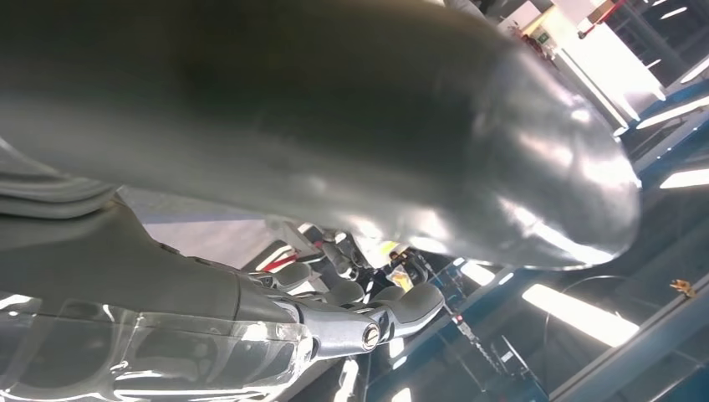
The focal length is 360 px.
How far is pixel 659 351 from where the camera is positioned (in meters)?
1.98
